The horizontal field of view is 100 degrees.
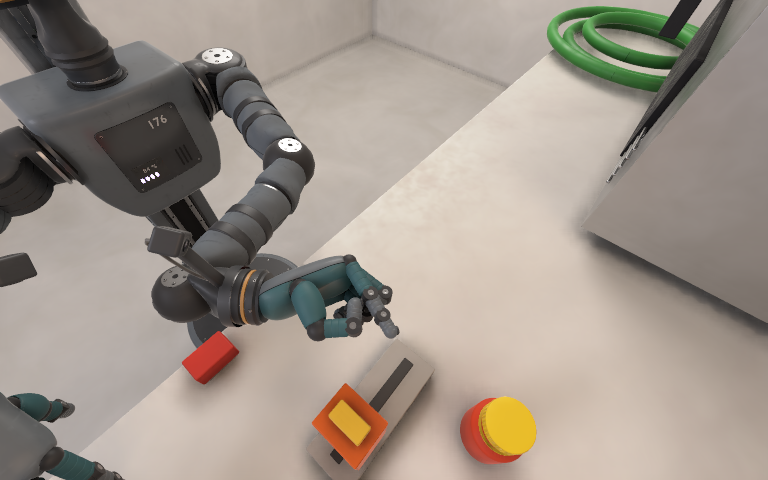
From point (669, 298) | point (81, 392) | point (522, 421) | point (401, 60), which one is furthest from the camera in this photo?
point (401, 60)

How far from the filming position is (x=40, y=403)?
0.971 ft

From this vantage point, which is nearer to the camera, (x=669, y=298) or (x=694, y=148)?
(x=694, y=148)

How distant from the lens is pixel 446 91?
2.538 m

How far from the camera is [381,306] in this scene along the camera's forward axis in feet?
1.054

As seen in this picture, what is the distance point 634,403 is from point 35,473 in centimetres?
66.5

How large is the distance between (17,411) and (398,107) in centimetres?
243.0

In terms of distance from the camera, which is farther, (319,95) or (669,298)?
(319,95)

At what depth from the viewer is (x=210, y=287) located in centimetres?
32.3

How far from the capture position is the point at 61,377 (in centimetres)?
122.9

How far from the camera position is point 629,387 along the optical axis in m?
0.466

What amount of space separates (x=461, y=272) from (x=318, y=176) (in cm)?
151.7

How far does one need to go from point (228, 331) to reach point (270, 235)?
0.605ft

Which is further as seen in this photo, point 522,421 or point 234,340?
point 234,340

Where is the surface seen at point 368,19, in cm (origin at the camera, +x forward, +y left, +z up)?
(297.4, 14.3, 203.5)

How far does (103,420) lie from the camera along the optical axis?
1150mm

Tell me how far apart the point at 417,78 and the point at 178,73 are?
2.445 m

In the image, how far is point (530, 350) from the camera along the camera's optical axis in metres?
0.493

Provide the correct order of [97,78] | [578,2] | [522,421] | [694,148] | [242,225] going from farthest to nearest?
[578,2] > [97,78] > [694,148] > [242,225] > [522,421]

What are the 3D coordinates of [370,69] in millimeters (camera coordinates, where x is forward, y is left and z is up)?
(2707, 113, 1433)

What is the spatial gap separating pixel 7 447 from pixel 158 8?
227.5 centimetres

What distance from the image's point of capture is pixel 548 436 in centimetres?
42.6

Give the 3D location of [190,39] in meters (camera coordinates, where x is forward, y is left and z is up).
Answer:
(1.955, 1.174, 1.217)
